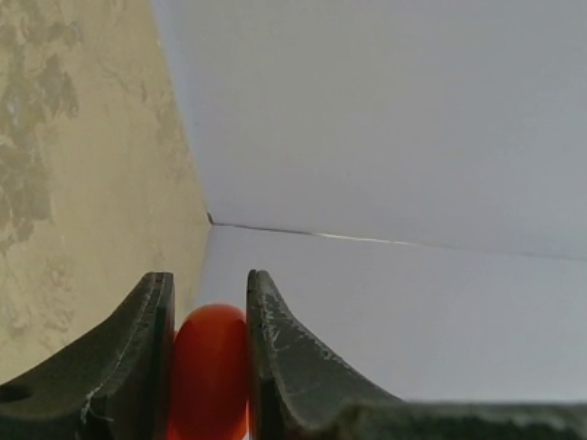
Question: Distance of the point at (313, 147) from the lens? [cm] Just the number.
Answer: 78.6

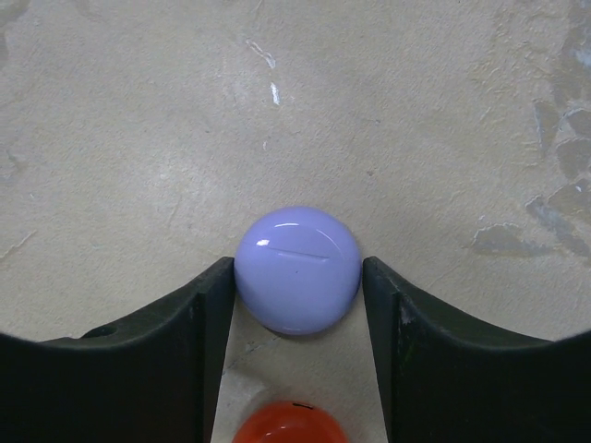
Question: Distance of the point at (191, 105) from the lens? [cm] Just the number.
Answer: 15.7

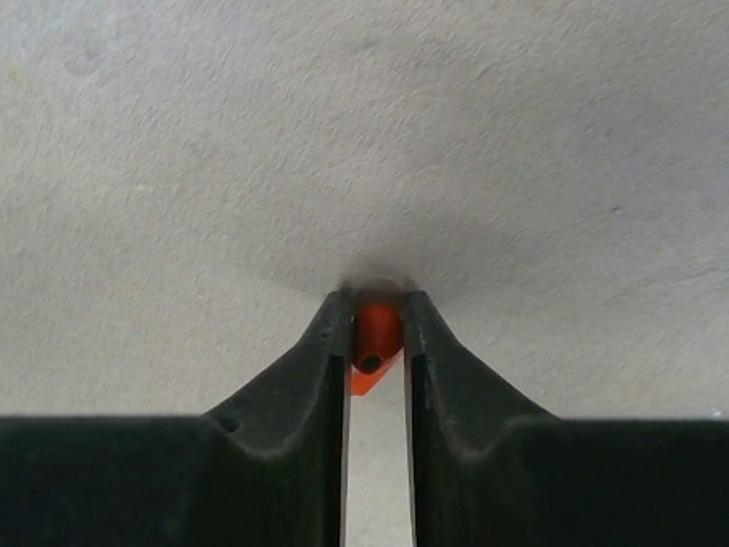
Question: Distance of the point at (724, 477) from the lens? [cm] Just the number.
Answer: 3.2

